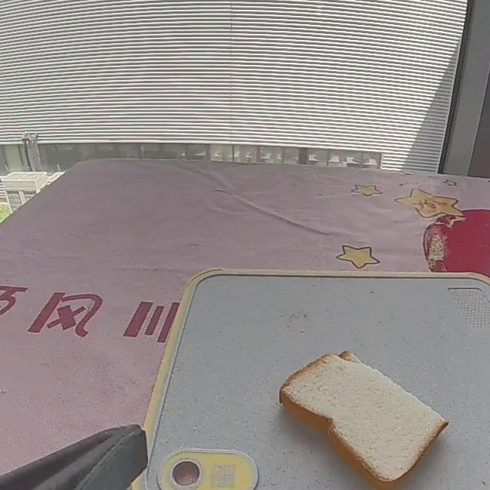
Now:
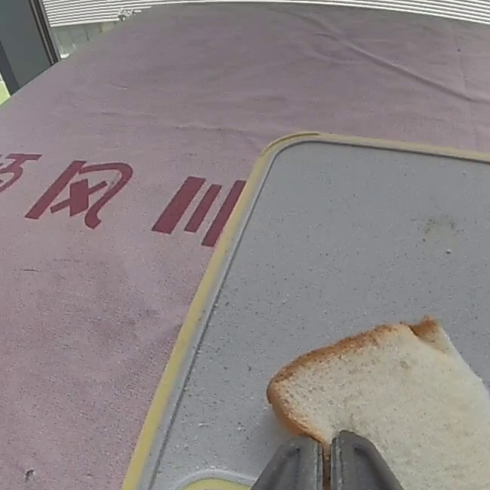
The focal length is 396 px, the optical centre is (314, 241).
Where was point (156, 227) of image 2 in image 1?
[126, 333]
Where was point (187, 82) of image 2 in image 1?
[125, 231]
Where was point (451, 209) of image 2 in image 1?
[304, 308]
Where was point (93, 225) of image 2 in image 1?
[82, 335]
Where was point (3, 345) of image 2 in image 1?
[37, 408]
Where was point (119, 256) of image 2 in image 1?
[105, 352]
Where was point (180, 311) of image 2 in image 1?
[151, 378]
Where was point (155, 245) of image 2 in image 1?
[127, 343]
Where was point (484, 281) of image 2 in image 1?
[323, 346]
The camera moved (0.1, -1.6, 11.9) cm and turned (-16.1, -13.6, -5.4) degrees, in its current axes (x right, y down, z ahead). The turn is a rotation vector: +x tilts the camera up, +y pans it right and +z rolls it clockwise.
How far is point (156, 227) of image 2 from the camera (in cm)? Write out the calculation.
Match in image 1: (126, 333)
Lens distortion: too large to triangulate
Estimated depth ≈ 16.5 cm
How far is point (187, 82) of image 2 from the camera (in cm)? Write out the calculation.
Match in image 1: (125, 231)
Lens distortion: too large to triangulate
Estimated depth ≈ 27.1 cm
